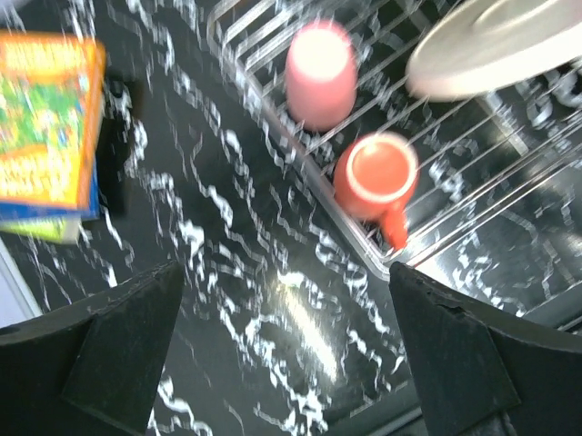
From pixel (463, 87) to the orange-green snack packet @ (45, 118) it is 17.7 in.
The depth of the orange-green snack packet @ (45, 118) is 16.4 in.
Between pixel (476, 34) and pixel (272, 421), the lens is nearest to pixel (476, 34).
